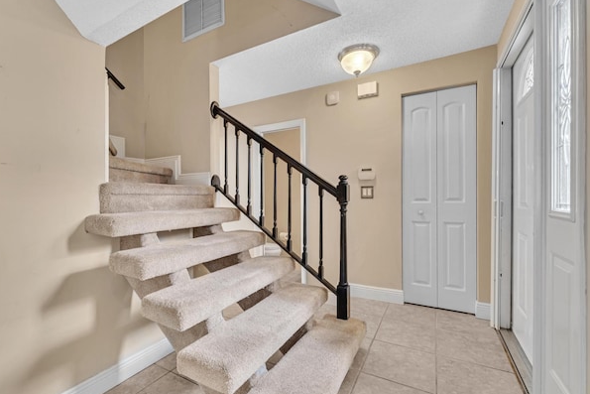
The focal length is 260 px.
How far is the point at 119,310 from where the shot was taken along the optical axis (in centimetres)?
155

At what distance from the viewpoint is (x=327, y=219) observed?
292cm

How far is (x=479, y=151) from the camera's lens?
2.33 metres

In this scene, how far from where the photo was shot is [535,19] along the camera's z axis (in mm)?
1345

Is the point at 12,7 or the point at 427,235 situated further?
the point at 427,235

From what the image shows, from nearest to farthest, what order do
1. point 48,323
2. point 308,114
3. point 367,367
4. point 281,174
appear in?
point 48,323 < point 367,367 < point 308,114 < point 281,174

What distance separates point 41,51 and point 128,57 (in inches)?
76.8

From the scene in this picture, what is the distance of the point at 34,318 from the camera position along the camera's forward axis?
119 centimetres

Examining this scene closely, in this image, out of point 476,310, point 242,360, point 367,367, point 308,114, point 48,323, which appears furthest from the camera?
point 308,114

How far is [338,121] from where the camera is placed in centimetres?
286

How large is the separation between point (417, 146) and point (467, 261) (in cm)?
113

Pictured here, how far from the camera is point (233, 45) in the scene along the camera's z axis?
229cm

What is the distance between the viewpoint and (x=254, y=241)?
6.39 ft

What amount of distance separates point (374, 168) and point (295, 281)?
1746 mm

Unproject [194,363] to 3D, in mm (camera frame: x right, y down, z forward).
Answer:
(-389, 643, 1000)

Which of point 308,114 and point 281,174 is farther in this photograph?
point 281,174

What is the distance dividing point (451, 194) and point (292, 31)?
1958 mm

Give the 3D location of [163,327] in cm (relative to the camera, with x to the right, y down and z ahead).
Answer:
(-63, 62, 122)

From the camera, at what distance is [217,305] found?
4.00 feet

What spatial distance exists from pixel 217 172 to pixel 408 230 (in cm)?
192

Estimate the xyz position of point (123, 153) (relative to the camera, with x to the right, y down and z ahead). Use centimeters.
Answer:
(-186, -47, 280)

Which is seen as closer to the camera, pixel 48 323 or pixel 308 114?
pixel 48 323

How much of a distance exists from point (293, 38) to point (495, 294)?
257cm
